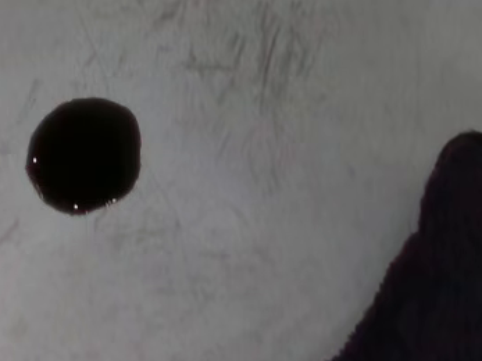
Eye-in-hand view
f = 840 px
How wide does the stain located at (86,156) measure? About 3.0 cm, judging by the image.
What depth does the camera see the stain located at (86,156) at? Roughly 22.7 cm.
